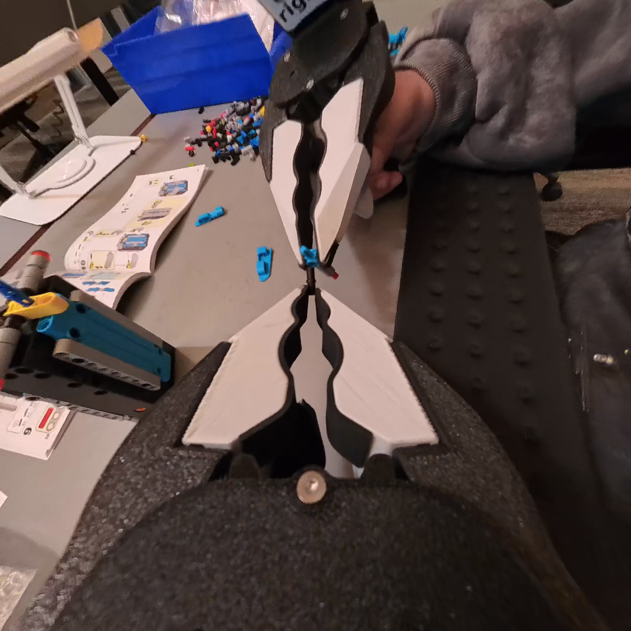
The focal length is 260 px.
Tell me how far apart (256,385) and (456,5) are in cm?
31.3

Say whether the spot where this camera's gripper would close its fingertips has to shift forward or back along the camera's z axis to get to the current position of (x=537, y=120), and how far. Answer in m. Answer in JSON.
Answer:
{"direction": "forward", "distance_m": 0.054}

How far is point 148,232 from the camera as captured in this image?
307 mm

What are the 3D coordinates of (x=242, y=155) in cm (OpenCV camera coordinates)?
(-10.4, -22.8, 37.8)

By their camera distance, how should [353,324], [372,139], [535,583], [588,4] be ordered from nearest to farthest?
[535,583]
[353,324]
[372,139]
[588,4]

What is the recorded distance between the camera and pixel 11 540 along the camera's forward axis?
0.595ft

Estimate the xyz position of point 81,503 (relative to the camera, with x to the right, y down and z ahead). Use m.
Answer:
(-0.163, 0.131, 0.185)

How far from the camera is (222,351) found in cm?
9.1

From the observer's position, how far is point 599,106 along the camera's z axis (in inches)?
8.72

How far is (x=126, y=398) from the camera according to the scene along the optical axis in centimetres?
16.9

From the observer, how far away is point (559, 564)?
0.149ft

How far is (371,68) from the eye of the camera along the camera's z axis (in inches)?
5.61

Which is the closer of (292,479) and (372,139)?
(292,479)

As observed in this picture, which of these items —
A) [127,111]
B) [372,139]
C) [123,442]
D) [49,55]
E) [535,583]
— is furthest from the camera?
[127,111]

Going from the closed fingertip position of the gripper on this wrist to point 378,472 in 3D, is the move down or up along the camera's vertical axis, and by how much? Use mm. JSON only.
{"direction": "down", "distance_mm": 48}

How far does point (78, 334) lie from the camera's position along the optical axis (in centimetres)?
14.1

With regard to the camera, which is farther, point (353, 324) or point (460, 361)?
point (460, 361)

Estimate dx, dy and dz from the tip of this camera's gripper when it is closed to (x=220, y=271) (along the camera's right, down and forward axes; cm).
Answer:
(-9.8, -3.0, 11.9)

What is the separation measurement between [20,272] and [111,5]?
1.669 ft

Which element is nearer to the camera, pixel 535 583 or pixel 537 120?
pixel 535 583

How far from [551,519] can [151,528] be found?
164 millimetres

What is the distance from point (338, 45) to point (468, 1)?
5.37 inches

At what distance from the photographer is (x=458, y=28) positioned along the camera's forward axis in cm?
20.6

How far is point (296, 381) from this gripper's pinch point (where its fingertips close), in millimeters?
79

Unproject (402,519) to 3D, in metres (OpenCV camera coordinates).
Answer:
(0.016, 0.036, 0.047)

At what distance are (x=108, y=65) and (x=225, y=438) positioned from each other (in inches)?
198.65

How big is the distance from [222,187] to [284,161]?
22.1 cm
